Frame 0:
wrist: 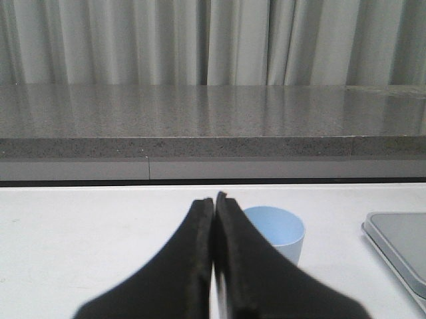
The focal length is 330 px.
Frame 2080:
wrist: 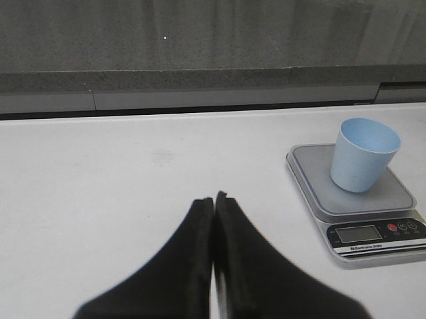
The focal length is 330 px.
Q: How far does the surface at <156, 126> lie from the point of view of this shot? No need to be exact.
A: 616 mm
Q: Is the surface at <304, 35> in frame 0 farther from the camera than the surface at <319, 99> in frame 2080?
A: Yep
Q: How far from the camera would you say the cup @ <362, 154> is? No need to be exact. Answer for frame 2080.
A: 401 mm
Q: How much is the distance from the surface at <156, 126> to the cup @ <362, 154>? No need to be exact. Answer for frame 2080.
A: 364 mm
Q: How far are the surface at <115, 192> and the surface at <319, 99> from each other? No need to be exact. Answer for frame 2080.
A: 458 mm
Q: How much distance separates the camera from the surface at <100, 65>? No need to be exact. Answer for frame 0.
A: 1157 mm
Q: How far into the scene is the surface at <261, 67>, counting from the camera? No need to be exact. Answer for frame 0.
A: 1142 mm
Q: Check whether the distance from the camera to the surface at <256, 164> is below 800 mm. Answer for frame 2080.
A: Yep
